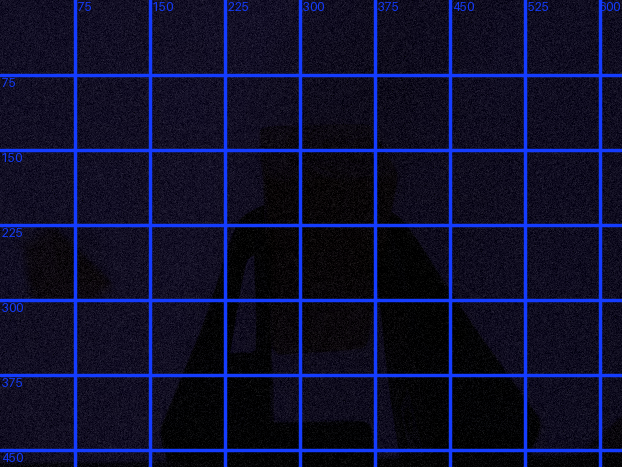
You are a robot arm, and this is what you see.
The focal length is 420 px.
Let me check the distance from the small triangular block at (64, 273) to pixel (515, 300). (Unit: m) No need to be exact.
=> The distance is about 0.25 metres.
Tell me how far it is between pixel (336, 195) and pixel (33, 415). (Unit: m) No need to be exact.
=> Roughly 0.32 metres.
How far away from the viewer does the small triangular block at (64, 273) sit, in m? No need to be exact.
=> 0.22 metres from the camera.
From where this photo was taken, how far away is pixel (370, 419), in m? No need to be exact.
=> It's roughly 0.28 metres from the lens.
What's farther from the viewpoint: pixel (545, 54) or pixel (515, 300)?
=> Pixel (515, 300), it's more distant.
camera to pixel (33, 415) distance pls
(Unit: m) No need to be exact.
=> Roughly 0.29 metres from the viewpoint.
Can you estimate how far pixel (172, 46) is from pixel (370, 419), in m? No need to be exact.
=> About 0.25 metres apart.
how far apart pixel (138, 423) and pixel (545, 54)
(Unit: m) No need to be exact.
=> They're about 0.33 metres apart.
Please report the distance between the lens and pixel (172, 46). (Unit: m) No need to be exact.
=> The camera is 0.18 metres from pixel (172, 46).
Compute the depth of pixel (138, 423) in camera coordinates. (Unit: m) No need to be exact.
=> About 0.29 metres.
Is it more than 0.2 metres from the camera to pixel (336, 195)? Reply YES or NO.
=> NO
